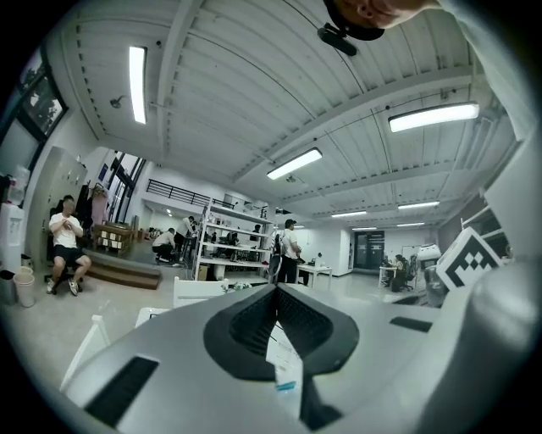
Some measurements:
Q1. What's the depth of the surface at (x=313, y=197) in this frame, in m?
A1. roughly 3.605 m

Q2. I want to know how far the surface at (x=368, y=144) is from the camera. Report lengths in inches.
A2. roughly 64.0 in

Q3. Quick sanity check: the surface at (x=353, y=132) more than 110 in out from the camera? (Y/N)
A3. N

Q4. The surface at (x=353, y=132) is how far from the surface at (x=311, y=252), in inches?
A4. roughly 203.1 in

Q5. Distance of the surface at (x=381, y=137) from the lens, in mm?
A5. roughly 1407 mm

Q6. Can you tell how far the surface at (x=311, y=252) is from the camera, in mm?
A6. roughly 5788 mm

